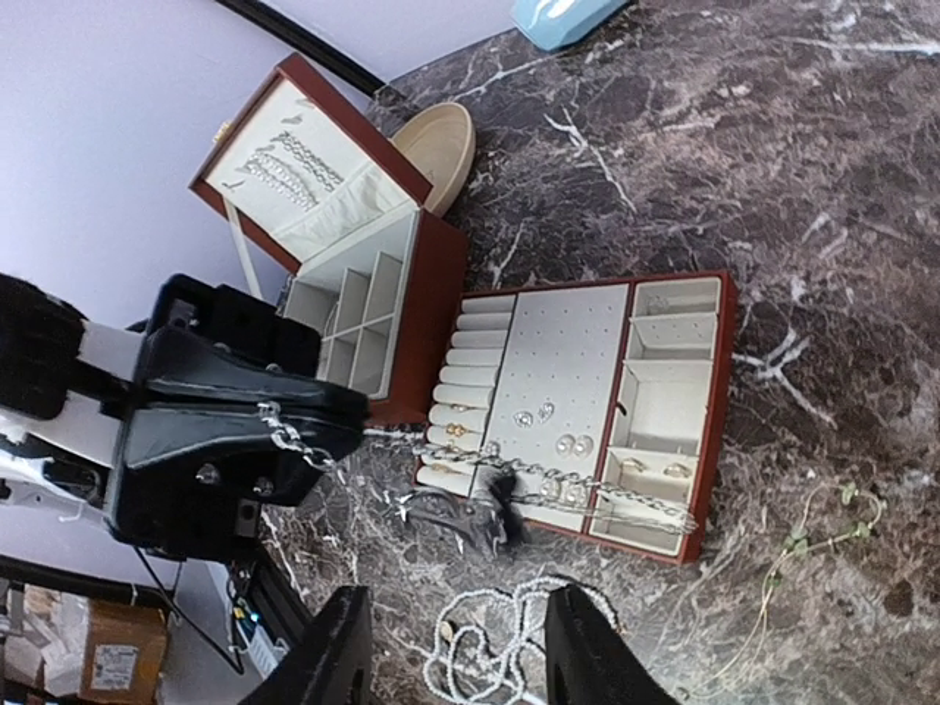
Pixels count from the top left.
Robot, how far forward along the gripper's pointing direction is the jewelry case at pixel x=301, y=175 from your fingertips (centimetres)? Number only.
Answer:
42
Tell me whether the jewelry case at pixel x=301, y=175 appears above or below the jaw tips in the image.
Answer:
above
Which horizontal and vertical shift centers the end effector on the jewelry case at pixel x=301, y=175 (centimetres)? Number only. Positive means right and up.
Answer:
[-15, 5]
